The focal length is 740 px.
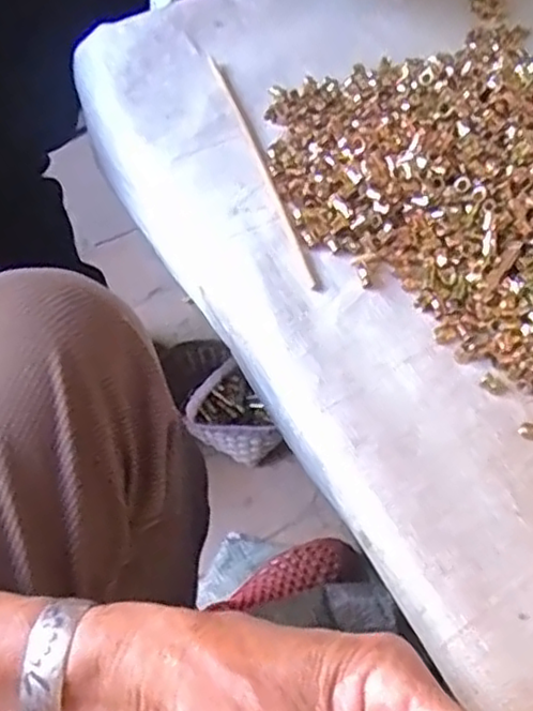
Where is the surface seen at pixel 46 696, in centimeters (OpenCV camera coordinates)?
(-7.6, 11.8, 25.8)

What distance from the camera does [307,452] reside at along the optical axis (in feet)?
1.340

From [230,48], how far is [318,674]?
0.476m

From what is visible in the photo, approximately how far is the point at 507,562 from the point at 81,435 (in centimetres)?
22.2

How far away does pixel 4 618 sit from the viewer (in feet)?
0.889

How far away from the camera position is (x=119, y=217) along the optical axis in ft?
3.369

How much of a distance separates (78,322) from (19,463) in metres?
0.073

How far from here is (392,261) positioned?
17.88 inches

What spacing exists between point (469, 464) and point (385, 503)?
0.172 ft

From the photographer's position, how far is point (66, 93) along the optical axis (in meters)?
0.592

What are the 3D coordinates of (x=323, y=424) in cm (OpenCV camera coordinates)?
(3.2, 3.8, 40.3)

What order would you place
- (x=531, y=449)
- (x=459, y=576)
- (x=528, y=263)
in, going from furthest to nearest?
(x=528, y=263)
(x=531, y=449)
(x=459, y=576)

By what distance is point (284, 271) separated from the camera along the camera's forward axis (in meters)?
0.452

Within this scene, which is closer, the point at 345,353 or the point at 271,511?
the point at 345,353

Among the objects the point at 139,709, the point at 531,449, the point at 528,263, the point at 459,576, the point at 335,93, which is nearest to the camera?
the point at 139,709

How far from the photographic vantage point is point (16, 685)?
26.4 cm

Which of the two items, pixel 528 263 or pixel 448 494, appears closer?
pixel 448 494

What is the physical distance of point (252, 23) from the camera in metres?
0.578

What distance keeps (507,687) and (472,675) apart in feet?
0.053

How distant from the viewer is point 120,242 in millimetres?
1018

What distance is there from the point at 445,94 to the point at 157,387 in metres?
0.277

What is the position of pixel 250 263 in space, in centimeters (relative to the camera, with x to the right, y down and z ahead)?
(-0.9, -5.6, 45.3)
